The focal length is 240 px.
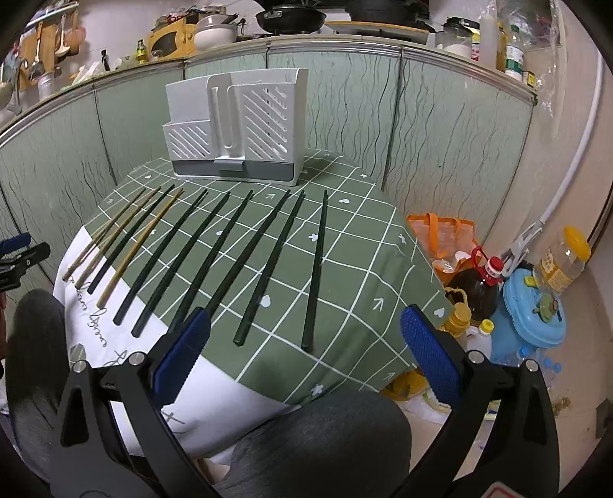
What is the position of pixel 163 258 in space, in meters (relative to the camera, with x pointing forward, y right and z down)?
(0.237, -0.161, 0.015)

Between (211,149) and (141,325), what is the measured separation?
11.06 inches

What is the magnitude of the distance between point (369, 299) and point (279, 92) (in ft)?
0.895

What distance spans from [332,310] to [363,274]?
50mm

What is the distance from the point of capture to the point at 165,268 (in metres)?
0.227

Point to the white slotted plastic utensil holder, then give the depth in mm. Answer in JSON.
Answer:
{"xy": [238, 130], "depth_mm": 313}

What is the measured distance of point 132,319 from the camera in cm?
17.5

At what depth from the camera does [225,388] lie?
14.6 cm

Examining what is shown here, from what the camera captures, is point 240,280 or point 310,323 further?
point 240,280

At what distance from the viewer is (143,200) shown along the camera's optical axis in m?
0.332

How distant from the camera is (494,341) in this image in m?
0.405

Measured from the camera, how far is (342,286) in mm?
216

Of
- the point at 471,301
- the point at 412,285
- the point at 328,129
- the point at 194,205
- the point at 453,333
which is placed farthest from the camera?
the point at 328,129

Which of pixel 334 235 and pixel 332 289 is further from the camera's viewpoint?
pixel 334 235

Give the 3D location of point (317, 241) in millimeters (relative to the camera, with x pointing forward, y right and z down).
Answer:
(262, 15, -3)

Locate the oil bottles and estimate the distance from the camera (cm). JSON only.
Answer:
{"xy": [475, 284], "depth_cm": 43.9}

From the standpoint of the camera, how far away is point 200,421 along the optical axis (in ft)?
0.431

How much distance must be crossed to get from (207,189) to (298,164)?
0.500 feet

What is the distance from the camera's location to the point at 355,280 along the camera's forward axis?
0.724 feet
